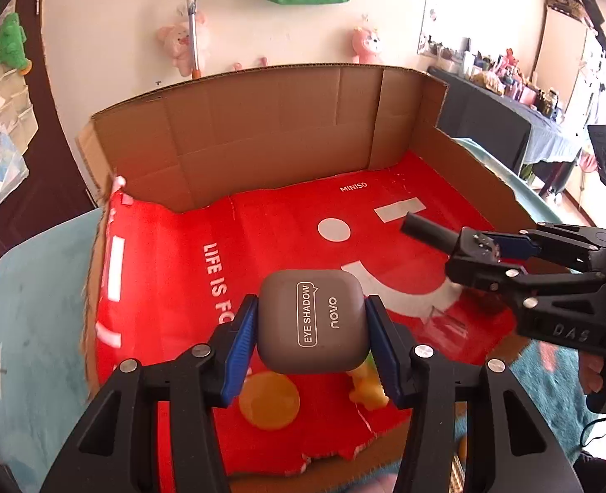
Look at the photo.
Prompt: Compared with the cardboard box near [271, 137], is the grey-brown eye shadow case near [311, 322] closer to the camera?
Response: Yes

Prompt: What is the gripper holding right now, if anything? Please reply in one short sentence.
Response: It is holding a grey-brown case between its two jaws.

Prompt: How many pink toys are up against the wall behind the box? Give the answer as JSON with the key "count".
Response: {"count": 2}

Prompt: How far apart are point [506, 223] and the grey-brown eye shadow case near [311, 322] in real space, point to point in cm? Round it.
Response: 23 cm

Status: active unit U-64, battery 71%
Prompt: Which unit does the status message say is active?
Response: Unit U-64

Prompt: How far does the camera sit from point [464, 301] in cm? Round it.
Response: 20 cm

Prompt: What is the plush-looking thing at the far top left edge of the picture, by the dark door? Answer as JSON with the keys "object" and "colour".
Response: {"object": "stuffed toy", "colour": "green"}

